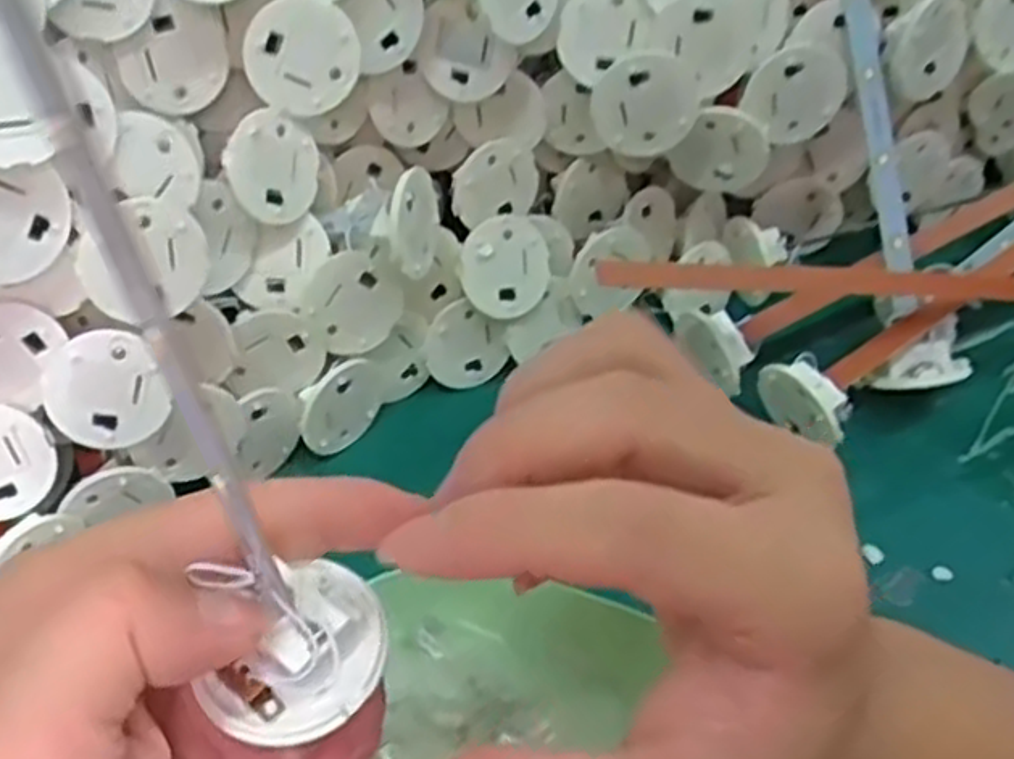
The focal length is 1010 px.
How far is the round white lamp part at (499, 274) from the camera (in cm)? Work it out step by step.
Edges: (505, 214), (505, 320)
True span ≈ 4.1 cm
Span in pixels = 320 − 214 = 106 px
Distance = focal length × true span / span in pixels = 1010 × 4.1 / 106 = 39.1 cm
